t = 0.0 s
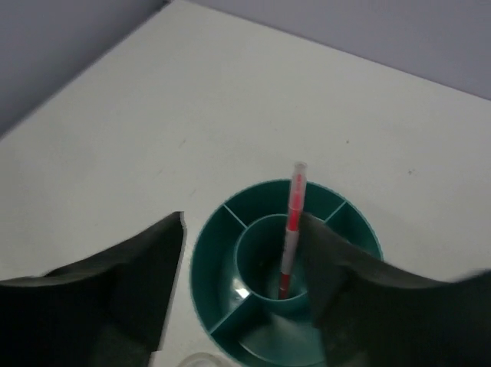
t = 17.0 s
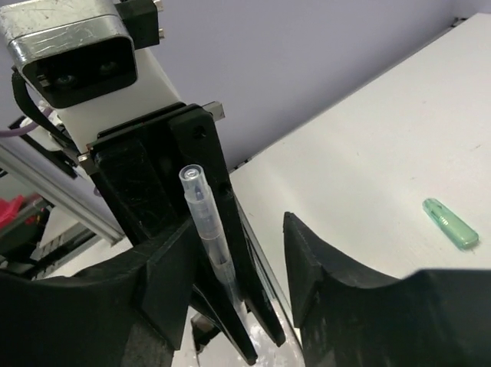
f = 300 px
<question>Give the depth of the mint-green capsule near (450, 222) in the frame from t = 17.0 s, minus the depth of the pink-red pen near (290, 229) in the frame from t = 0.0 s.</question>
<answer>0.183 m.</answer>
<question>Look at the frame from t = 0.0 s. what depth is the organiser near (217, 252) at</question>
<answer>0.279 m.</answer>
